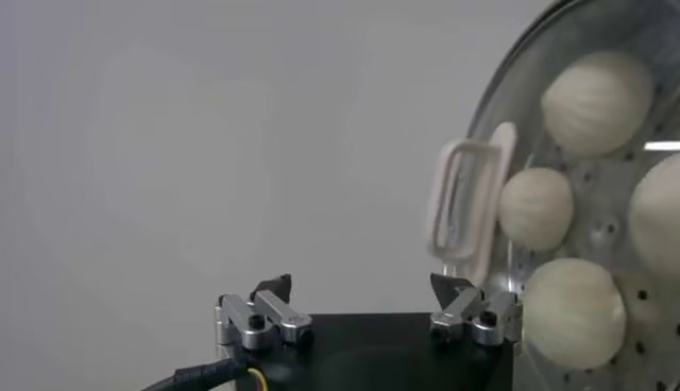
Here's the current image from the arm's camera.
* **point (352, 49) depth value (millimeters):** 559
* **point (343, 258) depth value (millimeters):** 606
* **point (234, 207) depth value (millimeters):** 589
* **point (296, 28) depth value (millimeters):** 551
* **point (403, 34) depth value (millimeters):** 559
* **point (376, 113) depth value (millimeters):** 576
